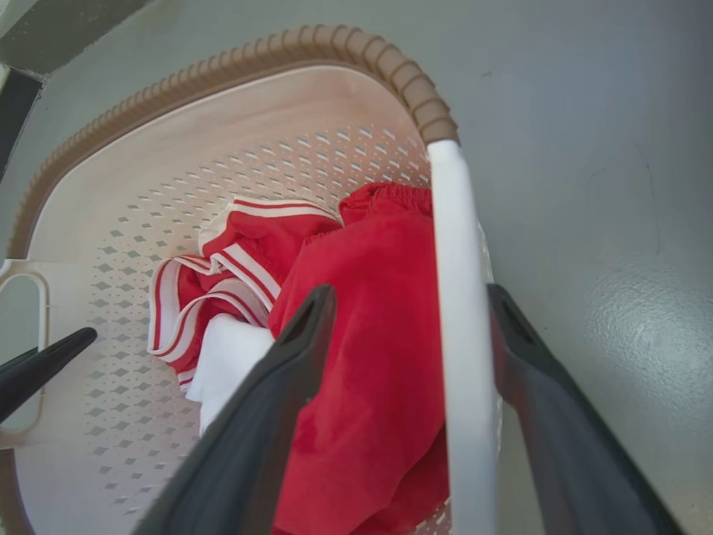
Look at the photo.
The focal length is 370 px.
> distance camera the spot at pixel (x=55, y=352)
Answer in cm.
24.1
> The spot at pixel (x=48, y=377) or the spot at pixel (x=220, y=138), farther from camera?
spot at pixel (x=48, y=377)
> Q: distance between the spot at pixel (x=419, y=306) and the spot at pixel (x=220, y=138) (cm)?
13.6
> The spot at pixel (x=555, y=174) — depth (cm)?
22.0
> Say the depth of the spot at pixel (x=701, y=296). Answer in cm.
17.6
> The spot at pixel (x=703, y=212) is how far from the camera (cm)?
17.8
> I want to know how far the spot at pixel (x=419, y=306) is from the camera. Answer in cm.
17.6
